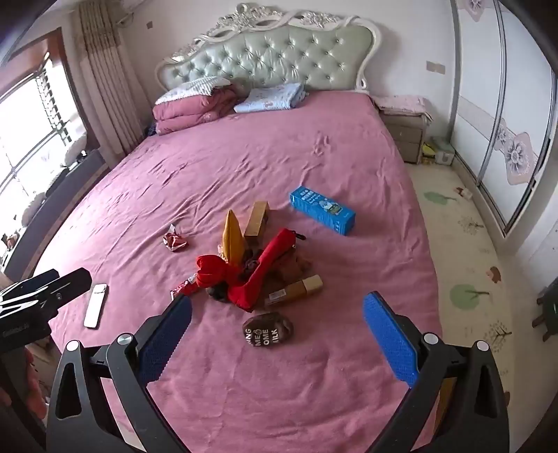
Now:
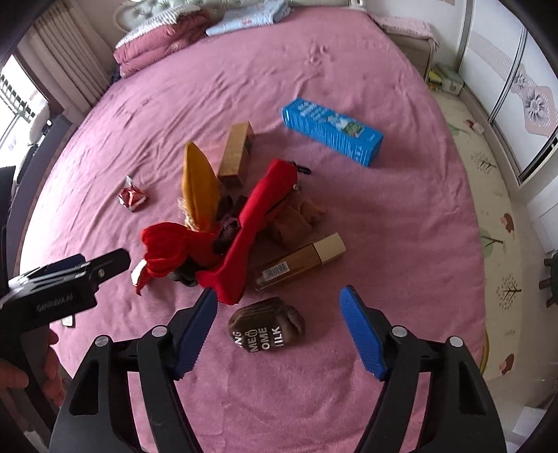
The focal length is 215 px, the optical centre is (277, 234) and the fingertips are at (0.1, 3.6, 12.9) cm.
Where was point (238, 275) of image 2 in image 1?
[254, 290]
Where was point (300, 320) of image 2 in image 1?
[290, 326]
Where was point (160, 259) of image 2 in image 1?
[208, 274]
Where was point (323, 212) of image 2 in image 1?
[310, 263]
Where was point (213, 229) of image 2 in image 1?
[239, 267]
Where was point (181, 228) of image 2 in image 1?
[222, 260]
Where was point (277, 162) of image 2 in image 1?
[284, 230]
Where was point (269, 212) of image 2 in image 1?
[276, 260]
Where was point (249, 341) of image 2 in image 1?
[255, 337]
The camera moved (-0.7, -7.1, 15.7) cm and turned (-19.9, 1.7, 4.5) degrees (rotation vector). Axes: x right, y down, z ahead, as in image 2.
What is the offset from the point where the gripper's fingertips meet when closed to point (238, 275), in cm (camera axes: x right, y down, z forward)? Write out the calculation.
Same point in image 1: (254, 290)
Lens distortion: small
With the camera's turn undone = (254, 290) rotated by (19.9, -1.7, -4.5) degrees = (250, 216)
Disparity in y = 216 − 275 = -59 px
Pixels from centre = 216 − 234 = -18 px
Depth = (focal length × move down − pixels from centre × move ahead) / disparity = (215 × (-7.1) − (-18) × 15.7) / (-59) = (-1526.5 − (-282.6)) / (-59) = -1243.9 / (-59) = 21.1 cm
Right of the camera ≈ -3.9 cm
Down from the camera ≈ 4.2 cm
Offset = (right, down, depth) − fingertips = (-3.9, 4.2, 21.1) − (0.1, 3.6, 12.9) = (-4.0, 0.6, 8.2) cm
If I closed now, would that point be between the fingertips? no
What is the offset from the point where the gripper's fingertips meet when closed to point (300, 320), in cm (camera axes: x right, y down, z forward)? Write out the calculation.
Same point in image 1: (290, 326)
Lens distortion: small
With the camera's turn undone = (290, 326) rotated by (19.9, -1.7, -4.5) degrees = (287, 245)
Disparity in y = 245 − 320 = -75 px
Pixels from centre = 245 − 234 = 11 px
Depth = (focal length × move down − pixels from centre × move ahead) / disparity = (215 × (-7.1) − 11 × 15.7) / (-75) = (-1526.5 − 172.7) / (-75) = -1699.2 / (-75) = 22.7 cm
Right of the camera ≈ 2.6 cm
Down from the camera ≈ 9.8 cm
Offset = (right, down, depth) − fingertips = (2.6, 9.8, 22.7) − (0.1, 3.6, 12.9) = (2.5, 6.2, 9.8) cm
If I closed now, would that point be between the fingertips? no
